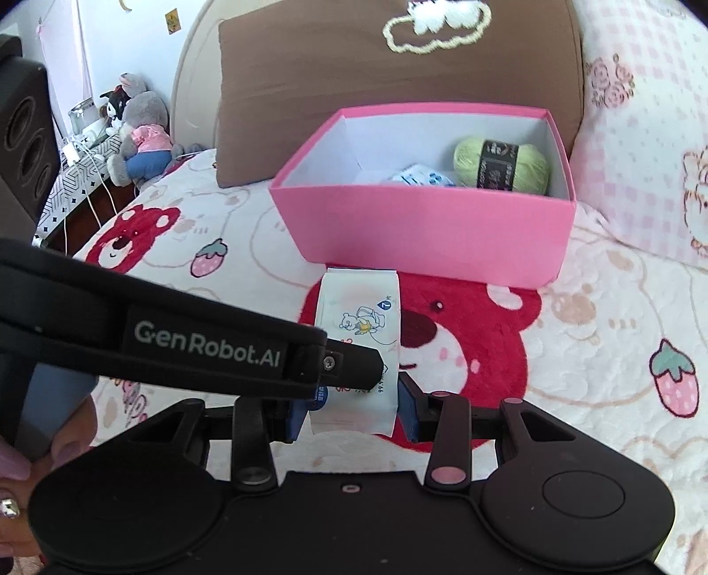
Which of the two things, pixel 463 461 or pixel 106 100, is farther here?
pixel 106 100

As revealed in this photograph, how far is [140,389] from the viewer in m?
0.308

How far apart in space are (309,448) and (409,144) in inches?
15.74

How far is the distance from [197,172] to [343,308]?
2.257 feet

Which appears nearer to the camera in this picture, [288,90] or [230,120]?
[288,90]

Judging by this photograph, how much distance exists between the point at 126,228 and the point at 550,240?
2.386ft

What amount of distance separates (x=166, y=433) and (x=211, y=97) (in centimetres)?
96.8

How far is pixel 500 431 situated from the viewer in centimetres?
8.1

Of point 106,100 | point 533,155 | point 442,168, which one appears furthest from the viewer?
point 106,100

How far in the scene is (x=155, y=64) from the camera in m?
0.777

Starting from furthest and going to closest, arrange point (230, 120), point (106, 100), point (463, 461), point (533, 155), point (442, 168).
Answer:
point (106, 100), point (230, 120), point (442, 168), point (533, 155), point (463, 461)

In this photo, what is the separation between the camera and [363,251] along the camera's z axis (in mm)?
338

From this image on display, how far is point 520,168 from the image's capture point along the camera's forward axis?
0.308 metres

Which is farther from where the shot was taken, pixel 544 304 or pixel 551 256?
pixel 544 304

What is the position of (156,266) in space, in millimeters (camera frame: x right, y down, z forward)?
(-312, -64, 464)

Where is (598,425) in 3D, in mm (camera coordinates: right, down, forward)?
(196, 94, 192)

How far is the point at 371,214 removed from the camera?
29.0 centimetres

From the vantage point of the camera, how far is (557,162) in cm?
26.4

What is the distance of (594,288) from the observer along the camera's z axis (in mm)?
267

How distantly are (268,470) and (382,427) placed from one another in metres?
0.078

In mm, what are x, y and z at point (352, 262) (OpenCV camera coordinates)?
(2, -49, 360)

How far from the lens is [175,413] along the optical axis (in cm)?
7.8

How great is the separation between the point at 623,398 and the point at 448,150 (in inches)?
14.46
